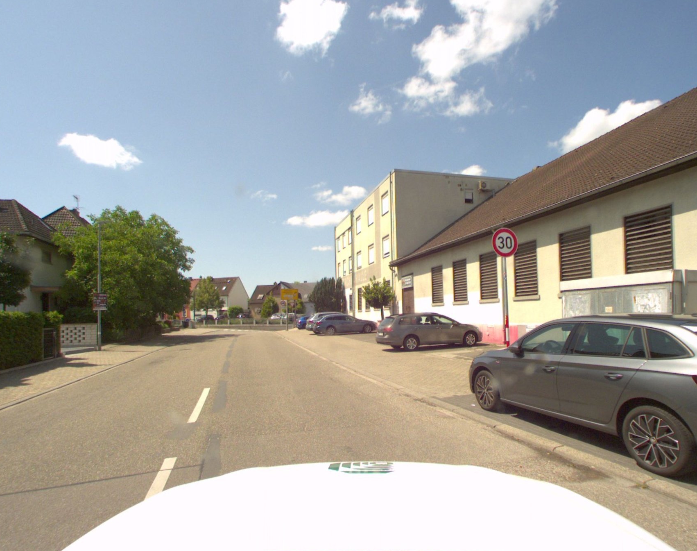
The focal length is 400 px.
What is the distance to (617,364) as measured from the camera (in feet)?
13.0

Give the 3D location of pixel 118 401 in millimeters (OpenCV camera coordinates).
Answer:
(-4401, 2401, 7531)

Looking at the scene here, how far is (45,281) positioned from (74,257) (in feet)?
17.7

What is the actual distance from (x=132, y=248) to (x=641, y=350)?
90.4 ft

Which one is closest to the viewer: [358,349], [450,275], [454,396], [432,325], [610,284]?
[454,396]

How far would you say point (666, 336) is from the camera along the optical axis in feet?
12.1

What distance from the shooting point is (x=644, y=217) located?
11273 mm

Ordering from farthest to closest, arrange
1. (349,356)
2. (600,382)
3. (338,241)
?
(338,241) > (349,356) > (600,382)

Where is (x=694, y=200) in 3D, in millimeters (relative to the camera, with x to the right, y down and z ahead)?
(8423, -1778, 9676)

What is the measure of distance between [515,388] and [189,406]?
530 centimetres

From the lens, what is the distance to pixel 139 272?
25717mm

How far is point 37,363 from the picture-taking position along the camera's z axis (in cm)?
1457

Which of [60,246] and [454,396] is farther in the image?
[60,246]

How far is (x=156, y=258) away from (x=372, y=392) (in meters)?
25.7

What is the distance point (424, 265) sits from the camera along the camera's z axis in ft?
78.9

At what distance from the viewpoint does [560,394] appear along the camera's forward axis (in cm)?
463

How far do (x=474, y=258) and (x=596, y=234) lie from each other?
6668mm

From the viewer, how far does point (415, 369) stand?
10369 mm

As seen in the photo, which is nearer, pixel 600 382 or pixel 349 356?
pixel 600 382

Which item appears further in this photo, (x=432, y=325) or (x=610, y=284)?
(x=432, y=325)

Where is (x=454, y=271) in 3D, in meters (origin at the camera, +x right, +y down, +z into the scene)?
(5.54, -0.13, 20.62)

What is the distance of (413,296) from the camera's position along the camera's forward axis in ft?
84.2

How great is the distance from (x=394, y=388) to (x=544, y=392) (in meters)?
3.74
